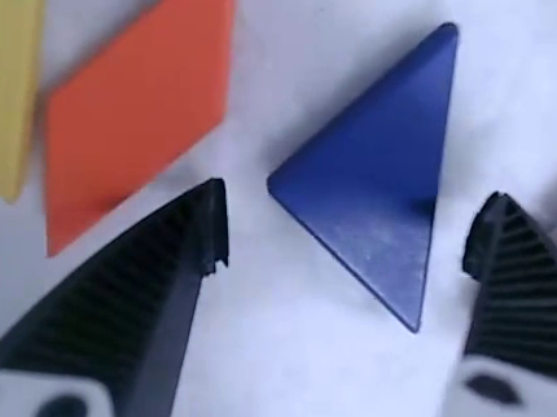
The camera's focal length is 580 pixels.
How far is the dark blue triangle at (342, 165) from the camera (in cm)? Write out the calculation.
Physical span ≈ 3.2 cm
Edge pixels: (288, 158), (438, 178)
Apparent span = √((438 − 288)² + (178 − 158)²) = 151 px
Distance = focal length × physical span / apparent span = 580 × 3.2 / 151 = 12.3 cm
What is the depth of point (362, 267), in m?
0.127
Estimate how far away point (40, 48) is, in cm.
12.1
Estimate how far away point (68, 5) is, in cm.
12.1
